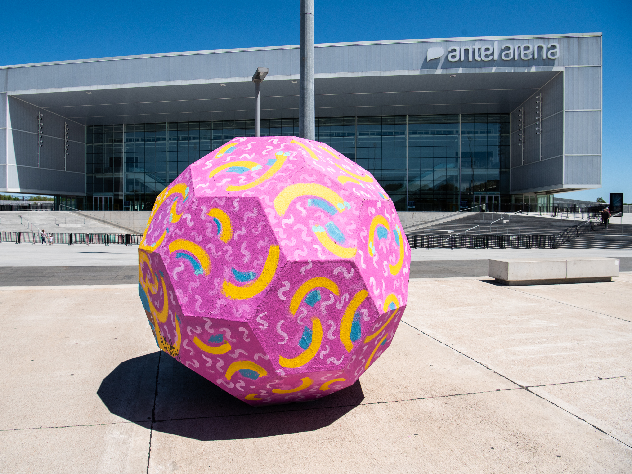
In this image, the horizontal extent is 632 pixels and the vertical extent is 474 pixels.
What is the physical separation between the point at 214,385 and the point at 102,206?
51966 millimetres

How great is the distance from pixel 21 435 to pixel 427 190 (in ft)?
149

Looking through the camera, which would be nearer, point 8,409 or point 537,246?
point 8,409

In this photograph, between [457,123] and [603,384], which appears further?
[457,123]

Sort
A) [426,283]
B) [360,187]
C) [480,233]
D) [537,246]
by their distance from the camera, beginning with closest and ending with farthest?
1. [360,187]
2. [426,283]
3. [537,246]
4. [480,233]

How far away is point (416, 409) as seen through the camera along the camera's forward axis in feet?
13.1

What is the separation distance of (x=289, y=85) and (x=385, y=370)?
120ft

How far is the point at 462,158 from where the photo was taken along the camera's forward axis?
45692mm

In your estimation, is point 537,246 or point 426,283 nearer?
point 426,283

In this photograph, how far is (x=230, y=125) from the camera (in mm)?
47848

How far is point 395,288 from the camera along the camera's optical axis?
3.74m

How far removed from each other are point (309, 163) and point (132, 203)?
50.1 metres

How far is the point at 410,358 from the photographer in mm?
5407

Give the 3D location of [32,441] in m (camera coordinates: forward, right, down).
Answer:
(3.30, -2.27, 1.64)

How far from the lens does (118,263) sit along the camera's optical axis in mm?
14749

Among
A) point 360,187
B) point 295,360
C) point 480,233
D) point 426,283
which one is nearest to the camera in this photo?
point 295,360

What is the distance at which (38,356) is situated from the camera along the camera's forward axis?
518 centimetres

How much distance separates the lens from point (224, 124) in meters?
47.8

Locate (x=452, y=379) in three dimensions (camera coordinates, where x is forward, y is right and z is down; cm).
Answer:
(473, 154, 160)

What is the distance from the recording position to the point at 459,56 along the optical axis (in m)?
36.0

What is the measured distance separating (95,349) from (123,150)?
49.1m

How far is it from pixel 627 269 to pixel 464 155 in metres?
32.9

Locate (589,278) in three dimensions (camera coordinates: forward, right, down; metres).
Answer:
(11.74, 7.61, 1.15)
